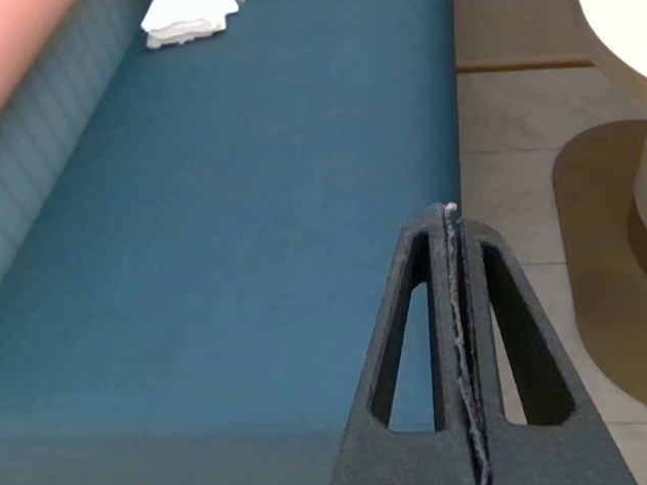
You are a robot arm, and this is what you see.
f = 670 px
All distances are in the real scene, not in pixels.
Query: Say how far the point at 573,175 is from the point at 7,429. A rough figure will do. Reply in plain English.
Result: About 1.17 meters, straight-line.
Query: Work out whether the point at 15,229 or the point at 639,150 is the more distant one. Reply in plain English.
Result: Looks like the point at 639,150.
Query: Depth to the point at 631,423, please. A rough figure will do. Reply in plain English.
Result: Roughly 1.02 meters.
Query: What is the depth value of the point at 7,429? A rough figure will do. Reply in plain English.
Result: I'd estimate 0.64 meters.
